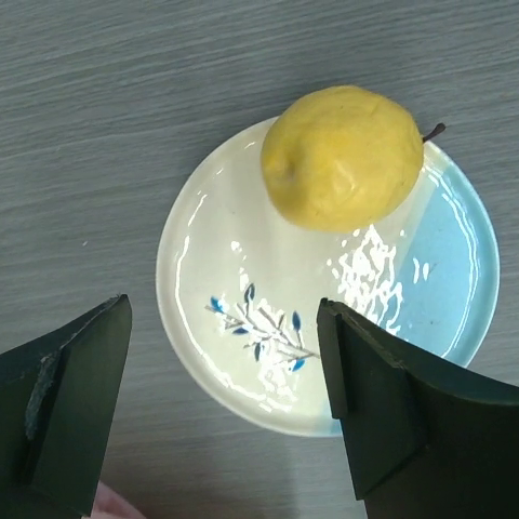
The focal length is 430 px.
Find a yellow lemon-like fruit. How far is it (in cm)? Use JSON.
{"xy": [343, 154], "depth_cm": 18.3}
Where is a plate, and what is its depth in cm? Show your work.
Pixel: (244, 276)
Opposite edges: (157, 258), (494, 307)
Apparent span = √((494 − 157)² + (307 − 258)²) = 341 px
Physical span ≈ 21.1 cm
Distance from the camera = focal length × physical span ÷ apparent span = 430 × 21.1 ÷ 341 = 26.6 cm
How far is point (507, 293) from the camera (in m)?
0.265
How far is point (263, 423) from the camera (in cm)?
28.3
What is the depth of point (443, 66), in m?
0.245
